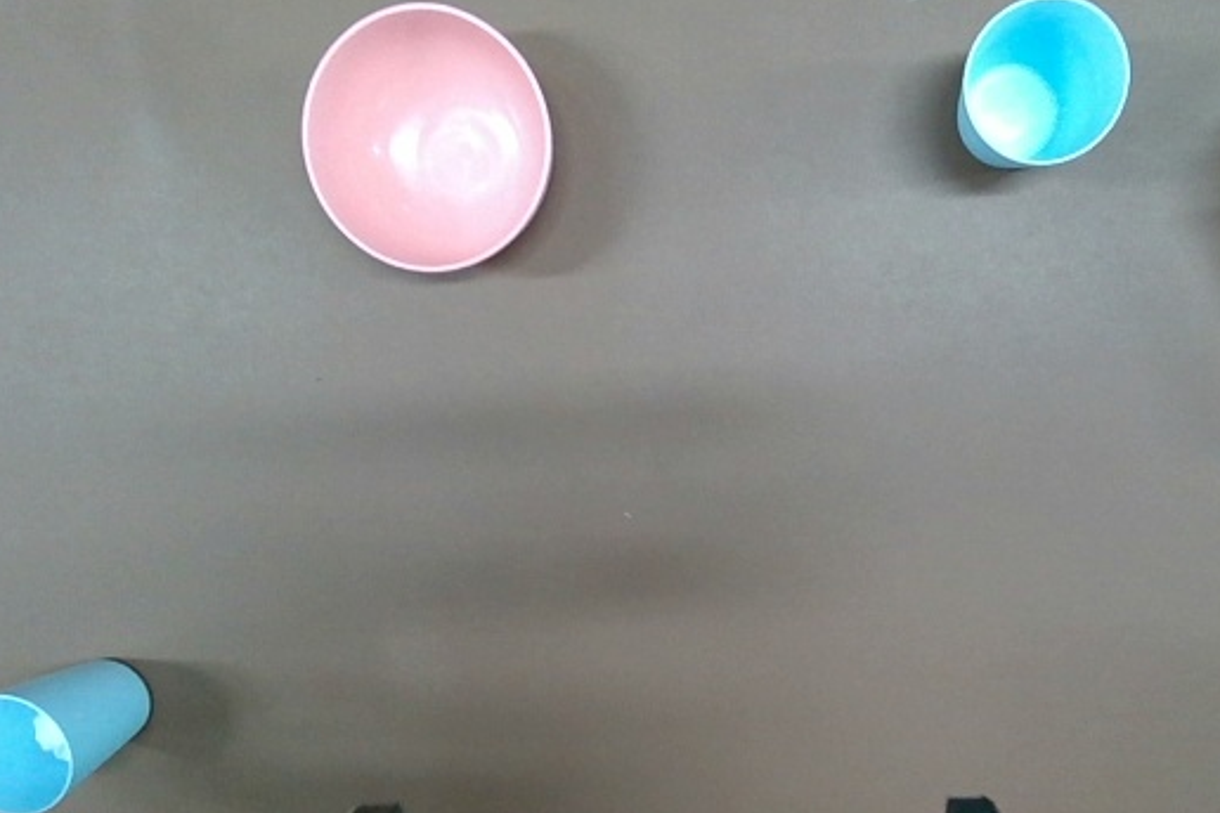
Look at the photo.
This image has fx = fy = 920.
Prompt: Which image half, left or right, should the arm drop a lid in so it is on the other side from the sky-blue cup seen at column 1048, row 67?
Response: Left.

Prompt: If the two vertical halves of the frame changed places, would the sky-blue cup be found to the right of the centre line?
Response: No.

